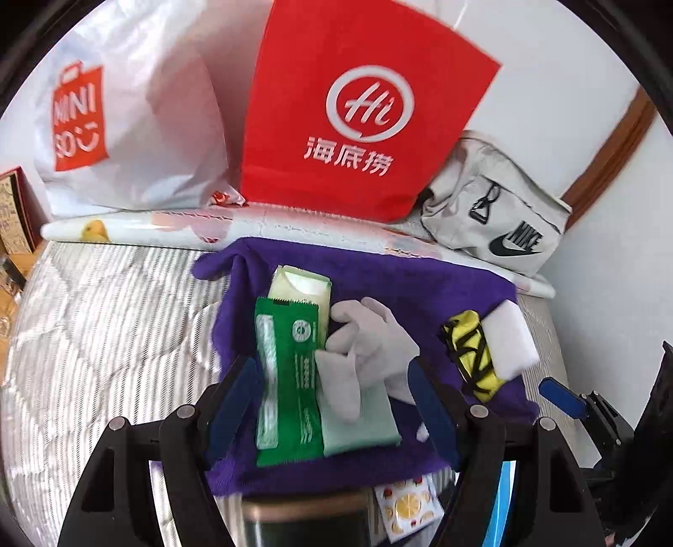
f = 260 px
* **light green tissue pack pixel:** (x=301, y=288)
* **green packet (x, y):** (x=290, y=378)
